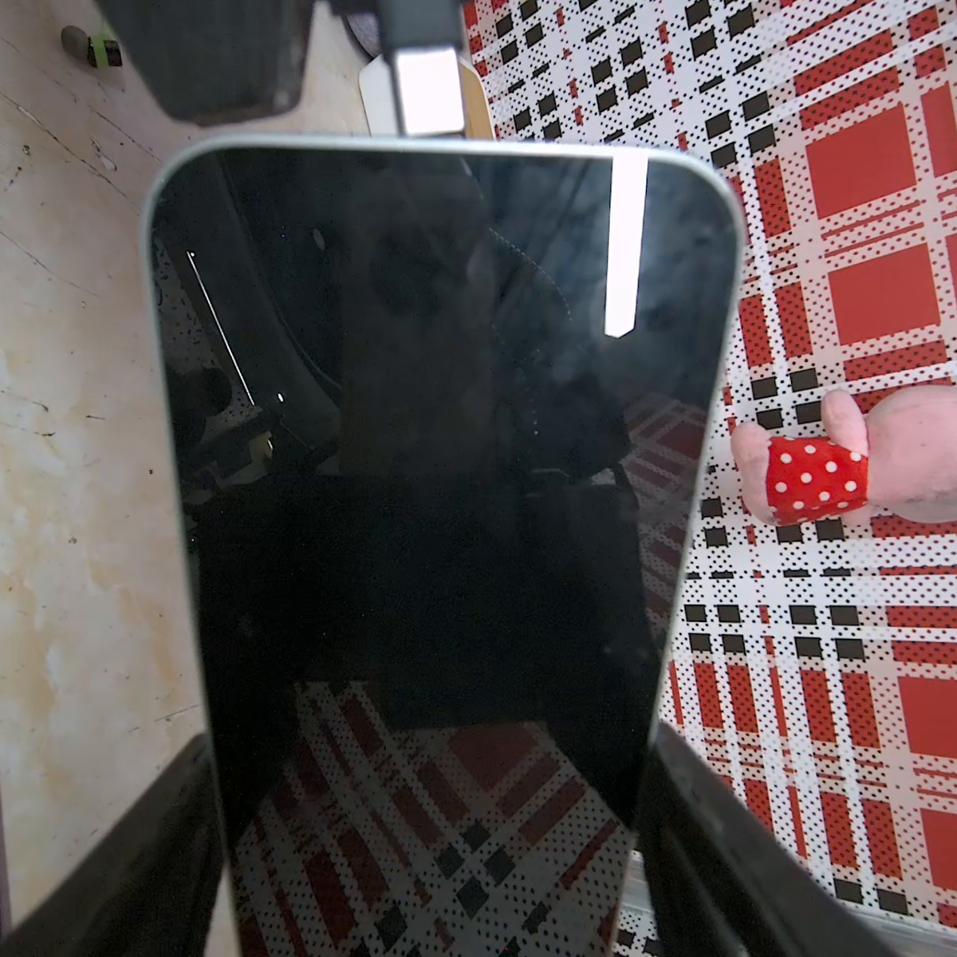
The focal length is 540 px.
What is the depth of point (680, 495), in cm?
7.7
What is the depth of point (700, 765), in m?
0.082
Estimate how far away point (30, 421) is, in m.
0.227
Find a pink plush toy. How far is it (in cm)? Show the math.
Position in the image: (931, 460)
Edge pixels: (896, 392), (904, 517)
Size in pixels = √((904 − 896)² + (517 − 392)²) = 125 px
True size ≈ 9.4 cm
Depth = focal length × true size ÷ size in pixels = 540 × 9.4 ÷ 125 = 40.6 cm
